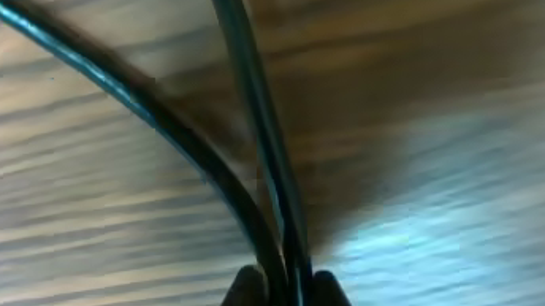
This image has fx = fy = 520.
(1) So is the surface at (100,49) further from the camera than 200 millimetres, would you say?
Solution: no
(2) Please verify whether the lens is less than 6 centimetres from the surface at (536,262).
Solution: no
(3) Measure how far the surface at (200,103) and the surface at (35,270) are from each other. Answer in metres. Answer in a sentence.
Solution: The segment joining the surface at (200,103) and the surface at (35,270) has a length of 0.059 metres.
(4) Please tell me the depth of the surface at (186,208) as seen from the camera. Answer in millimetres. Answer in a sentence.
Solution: In this image, the depth of the surface at (186,208) is roughly 108 millimetres.
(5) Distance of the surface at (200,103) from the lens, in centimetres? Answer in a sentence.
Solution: From the lens, the surface at (200,103) is about 9.6 centimetres away.
